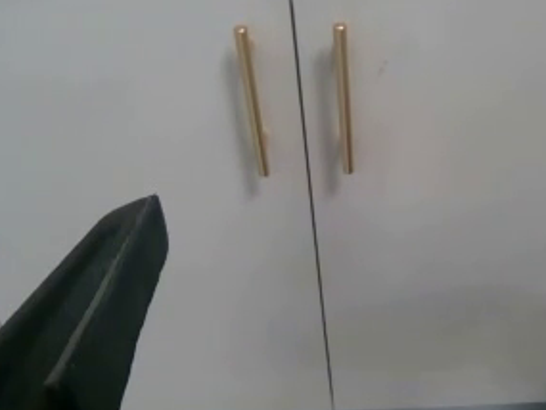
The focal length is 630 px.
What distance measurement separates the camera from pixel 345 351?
819mm

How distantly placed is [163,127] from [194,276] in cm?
20.2

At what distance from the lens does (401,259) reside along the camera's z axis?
2.317 ft

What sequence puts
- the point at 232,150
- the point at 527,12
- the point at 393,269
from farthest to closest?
the point at 393,269 → the point at 232,150 → the point at 527,12

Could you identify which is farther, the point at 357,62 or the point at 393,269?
the point at 393,269

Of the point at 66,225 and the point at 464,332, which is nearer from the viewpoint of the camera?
the point at 66,225

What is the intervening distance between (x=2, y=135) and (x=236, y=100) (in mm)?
226

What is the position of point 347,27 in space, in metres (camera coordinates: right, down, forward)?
(0.066, -0.150, 0.535)

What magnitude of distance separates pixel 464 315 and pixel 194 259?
1.122 ft

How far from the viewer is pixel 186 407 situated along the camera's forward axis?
0.907 metres

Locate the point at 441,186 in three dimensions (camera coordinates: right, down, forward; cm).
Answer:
(17.8, -1.9, 63.6)

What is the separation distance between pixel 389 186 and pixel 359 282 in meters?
0.147

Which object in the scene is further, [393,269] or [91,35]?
[393,269]

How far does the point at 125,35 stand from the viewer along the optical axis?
21.82 inches

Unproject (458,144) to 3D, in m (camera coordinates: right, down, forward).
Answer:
(0.186, -0.060, 0.602)

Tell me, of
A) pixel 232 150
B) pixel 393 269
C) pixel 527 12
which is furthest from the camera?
pixel 393 269

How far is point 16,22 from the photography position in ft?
1.816

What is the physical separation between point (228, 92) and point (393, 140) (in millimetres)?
163

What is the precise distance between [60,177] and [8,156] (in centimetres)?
5.0

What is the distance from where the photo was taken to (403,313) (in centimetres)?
76.4

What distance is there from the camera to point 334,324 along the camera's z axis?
2.577ft

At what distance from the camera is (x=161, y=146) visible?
626 millimetres

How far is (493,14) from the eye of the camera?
1.695 feet
